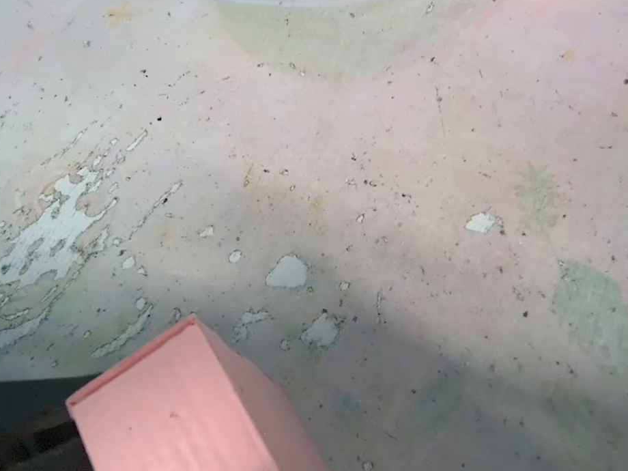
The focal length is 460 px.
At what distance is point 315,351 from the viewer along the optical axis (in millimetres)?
224

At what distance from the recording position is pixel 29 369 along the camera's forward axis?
0.257m

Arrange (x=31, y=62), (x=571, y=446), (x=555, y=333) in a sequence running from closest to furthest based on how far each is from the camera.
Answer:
(x=571, y=446)
(x=555, y=333)
(x=31, y=62)

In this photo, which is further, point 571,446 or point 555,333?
point 555,333

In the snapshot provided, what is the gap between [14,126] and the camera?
337 millimetres

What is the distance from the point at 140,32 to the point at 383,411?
11.46 inches

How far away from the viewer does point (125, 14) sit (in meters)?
0.356

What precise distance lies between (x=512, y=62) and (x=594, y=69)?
0.138 feet

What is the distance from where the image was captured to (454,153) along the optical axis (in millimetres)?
251

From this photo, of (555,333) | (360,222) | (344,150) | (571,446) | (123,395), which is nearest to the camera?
(123,395)

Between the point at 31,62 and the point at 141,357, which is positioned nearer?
the point at 141,357

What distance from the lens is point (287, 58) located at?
1.000 feet

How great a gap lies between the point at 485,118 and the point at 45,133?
0.281 m

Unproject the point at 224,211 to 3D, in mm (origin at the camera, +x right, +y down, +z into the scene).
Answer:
(-50, -11, 270)

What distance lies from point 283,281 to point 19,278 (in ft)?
0.539

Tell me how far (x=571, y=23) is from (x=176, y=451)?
28.6cm

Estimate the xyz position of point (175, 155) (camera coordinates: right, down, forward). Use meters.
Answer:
(-0.083, -0.043, 0.294)

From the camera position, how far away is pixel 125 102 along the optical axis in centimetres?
32.1

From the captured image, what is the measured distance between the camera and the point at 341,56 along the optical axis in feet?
0.969

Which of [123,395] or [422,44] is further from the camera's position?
[422,44]

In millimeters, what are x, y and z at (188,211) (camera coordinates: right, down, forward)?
(-72, -11, 275)

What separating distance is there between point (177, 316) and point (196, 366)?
0.131 metres

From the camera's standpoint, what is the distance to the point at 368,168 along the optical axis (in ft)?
0.850
